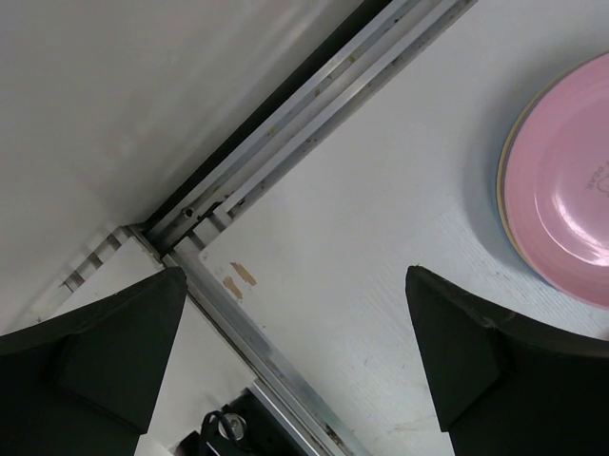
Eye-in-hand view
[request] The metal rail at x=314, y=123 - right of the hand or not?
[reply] yes
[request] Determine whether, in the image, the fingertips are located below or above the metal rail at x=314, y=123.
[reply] below
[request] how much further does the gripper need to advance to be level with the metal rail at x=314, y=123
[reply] 22 cm
